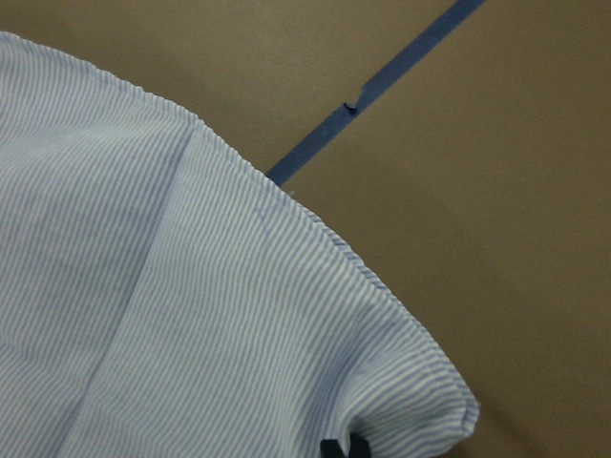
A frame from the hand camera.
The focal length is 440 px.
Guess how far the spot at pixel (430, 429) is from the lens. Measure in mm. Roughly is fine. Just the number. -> 147
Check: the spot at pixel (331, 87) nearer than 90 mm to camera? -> Nope.
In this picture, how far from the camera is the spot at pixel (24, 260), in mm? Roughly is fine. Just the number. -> 188
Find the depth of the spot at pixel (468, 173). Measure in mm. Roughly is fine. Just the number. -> 198
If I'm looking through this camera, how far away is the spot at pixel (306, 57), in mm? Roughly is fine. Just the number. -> 222
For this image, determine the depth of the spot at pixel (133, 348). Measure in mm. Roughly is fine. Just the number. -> 184
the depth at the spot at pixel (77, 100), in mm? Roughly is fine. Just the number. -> 205
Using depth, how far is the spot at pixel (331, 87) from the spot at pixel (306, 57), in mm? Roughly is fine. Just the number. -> 22
